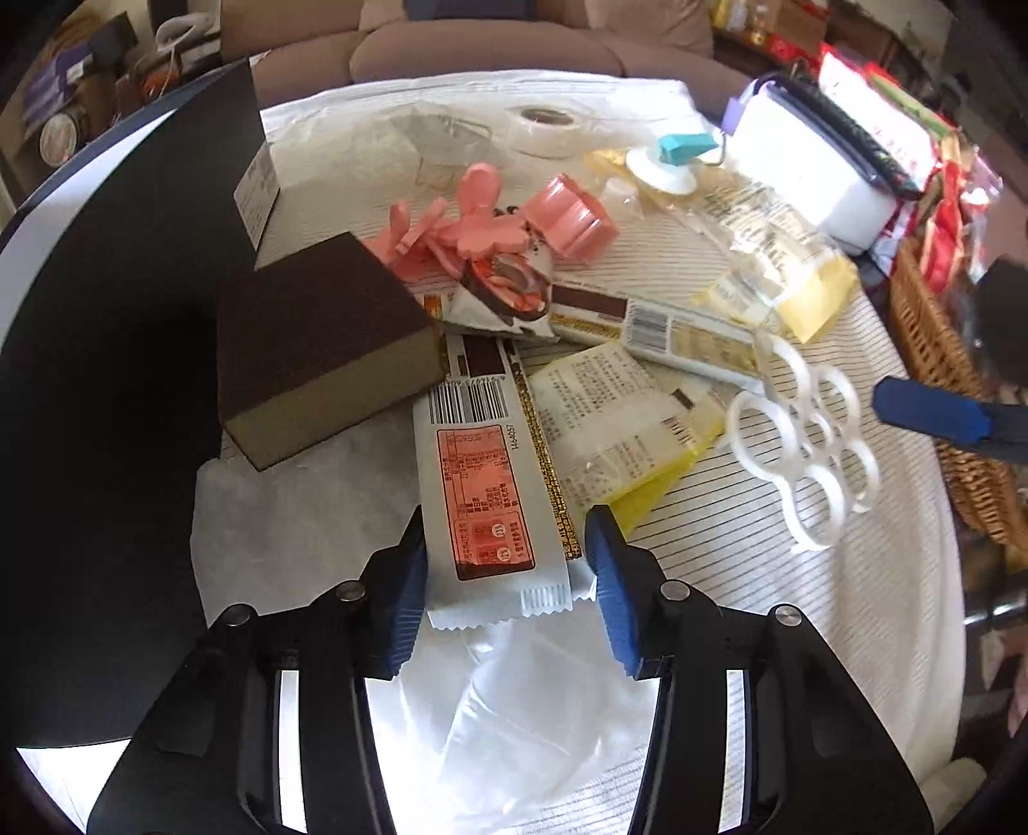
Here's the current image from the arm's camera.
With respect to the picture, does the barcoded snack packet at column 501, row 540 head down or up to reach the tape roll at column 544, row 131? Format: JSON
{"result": "up"}
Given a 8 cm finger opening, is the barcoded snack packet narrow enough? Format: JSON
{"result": true}
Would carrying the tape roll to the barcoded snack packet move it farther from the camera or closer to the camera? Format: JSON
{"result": "closer"}
